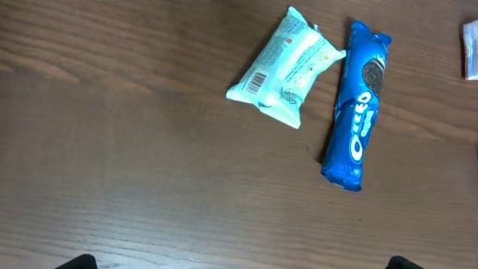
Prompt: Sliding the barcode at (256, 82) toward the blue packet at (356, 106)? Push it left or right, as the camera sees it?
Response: right

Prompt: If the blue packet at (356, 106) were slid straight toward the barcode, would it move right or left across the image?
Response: left

